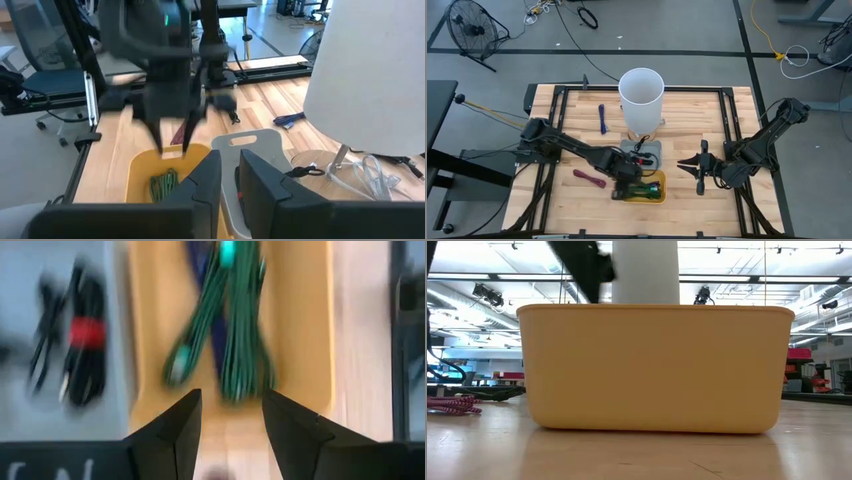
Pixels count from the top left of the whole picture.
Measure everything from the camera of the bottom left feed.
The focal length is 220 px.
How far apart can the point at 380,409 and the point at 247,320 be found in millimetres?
198

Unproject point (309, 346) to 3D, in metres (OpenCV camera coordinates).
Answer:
(0.072, -0.012, 0.161)

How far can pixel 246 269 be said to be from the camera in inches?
7.37

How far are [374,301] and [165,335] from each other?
0.765 feet

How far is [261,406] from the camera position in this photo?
0.675 feet

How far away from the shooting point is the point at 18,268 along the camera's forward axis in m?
0.196

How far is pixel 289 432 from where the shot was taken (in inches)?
3.02

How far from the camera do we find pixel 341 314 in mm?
235

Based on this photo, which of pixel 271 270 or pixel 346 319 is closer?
pixel 271 270

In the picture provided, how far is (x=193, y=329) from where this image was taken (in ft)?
0.651

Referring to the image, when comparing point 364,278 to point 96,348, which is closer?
point 96,348

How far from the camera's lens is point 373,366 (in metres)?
0.245

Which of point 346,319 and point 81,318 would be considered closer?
point 81,318

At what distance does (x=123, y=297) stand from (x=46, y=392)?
0.115 metres

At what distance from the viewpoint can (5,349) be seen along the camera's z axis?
0.188 meters

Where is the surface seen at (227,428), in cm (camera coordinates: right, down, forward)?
(1.1, 5.4, 17.7)

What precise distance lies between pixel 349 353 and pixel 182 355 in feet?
0.613
